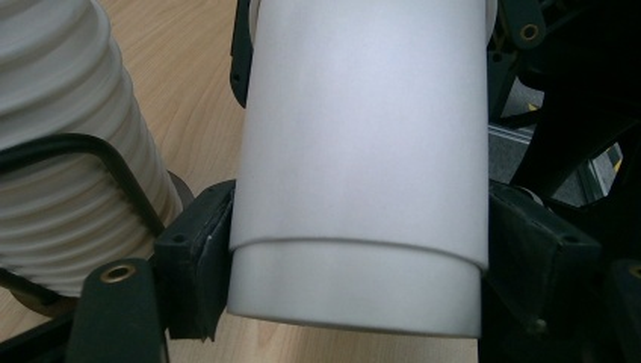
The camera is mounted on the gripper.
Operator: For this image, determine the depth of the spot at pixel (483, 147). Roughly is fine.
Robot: 7 cm
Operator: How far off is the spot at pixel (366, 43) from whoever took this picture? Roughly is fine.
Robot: 7 cm
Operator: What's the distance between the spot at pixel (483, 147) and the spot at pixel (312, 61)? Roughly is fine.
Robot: 4 cm
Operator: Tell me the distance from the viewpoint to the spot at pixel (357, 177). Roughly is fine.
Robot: 6 cm
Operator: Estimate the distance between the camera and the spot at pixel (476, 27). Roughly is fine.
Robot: 8 cm
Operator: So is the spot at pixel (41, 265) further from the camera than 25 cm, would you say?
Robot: No
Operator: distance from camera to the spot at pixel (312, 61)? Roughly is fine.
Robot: 7 cm
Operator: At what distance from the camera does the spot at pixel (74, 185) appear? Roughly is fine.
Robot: 12 cm
